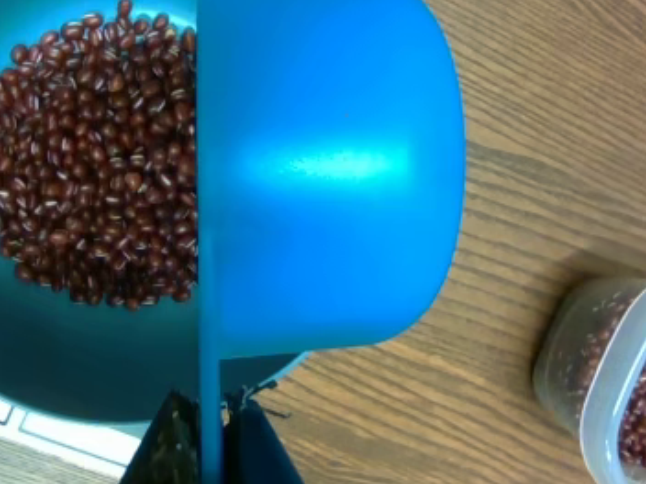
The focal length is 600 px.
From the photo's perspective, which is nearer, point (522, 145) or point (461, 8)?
point (461, 8)

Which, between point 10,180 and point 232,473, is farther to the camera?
point 10,180

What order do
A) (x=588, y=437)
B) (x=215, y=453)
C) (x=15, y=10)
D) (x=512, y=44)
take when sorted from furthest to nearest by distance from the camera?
(x=512, y=44) → (x=588, y=437) → (x=15, y=10) → (x=215, y=453)

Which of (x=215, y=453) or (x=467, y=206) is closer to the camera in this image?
(x=215, y=453)

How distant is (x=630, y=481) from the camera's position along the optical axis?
0.964ft

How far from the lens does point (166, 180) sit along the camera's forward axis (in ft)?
0.715

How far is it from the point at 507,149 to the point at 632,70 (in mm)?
84

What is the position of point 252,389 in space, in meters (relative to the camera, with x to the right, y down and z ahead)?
(-0.023, 0.047, 0.193)

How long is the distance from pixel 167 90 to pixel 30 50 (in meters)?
0.054

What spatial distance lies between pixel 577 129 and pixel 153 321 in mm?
247

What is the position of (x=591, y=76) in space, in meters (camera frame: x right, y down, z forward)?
(0.141, -0.089, 0.338)

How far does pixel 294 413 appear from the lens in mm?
316

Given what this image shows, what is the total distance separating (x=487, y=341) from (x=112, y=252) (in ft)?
0.705

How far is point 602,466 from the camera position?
0.289 meters

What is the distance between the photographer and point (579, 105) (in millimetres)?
338

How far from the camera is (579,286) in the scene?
0.355 m

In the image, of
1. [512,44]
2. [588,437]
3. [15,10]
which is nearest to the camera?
[15,10]

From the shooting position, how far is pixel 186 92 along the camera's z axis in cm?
21.8

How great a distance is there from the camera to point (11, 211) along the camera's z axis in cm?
20.8

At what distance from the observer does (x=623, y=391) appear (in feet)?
0.927

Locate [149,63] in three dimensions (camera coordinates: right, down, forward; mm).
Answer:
(-66, -68, 217)

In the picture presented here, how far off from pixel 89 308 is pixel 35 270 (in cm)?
2.6

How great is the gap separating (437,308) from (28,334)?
0.685 ft
